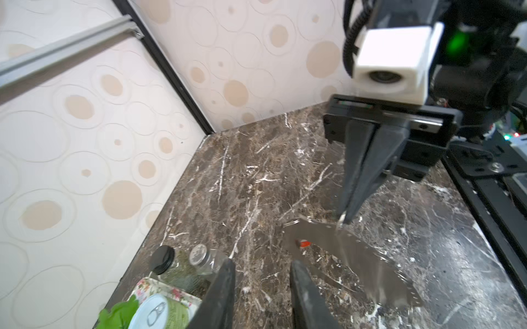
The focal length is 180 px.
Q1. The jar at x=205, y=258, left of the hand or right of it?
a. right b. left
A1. b.

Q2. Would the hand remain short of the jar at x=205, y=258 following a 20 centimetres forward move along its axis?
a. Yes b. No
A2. b.

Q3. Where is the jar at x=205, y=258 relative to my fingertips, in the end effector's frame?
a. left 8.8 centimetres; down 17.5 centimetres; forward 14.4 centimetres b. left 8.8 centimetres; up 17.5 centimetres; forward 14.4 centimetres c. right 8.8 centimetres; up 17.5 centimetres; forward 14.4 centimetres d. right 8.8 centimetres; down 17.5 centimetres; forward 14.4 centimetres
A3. a.

